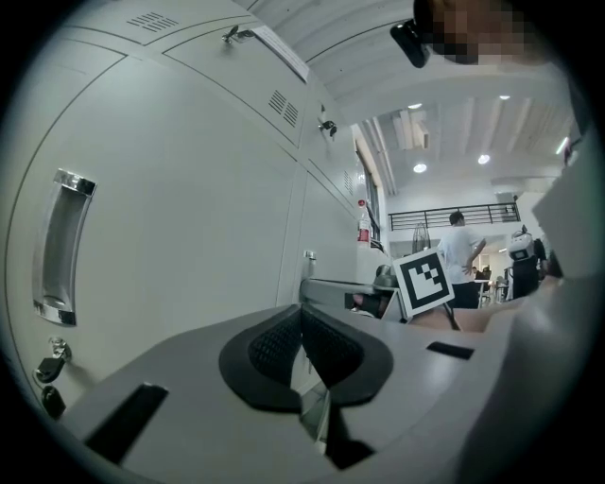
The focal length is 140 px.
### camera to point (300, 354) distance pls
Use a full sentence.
Judging by eye, point (300, 354) is 181 millimeters from the camera.

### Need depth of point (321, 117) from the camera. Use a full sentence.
Seen from the camera, point (321, 117) lies at a depth of 325 millimeters.

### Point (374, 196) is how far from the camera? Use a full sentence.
The range from the camera to point (374, 196) is 5010 millimeters.

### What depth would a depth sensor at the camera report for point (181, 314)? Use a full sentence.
Measured from the camera, point (181, 314) is 92 millimeters away.

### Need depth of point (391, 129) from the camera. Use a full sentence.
Point (391, 129) sits 3287 millimeters from the camera.

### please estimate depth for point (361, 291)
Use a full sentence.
Measured from the camera, point (361, 291) is 157 millimeters away.

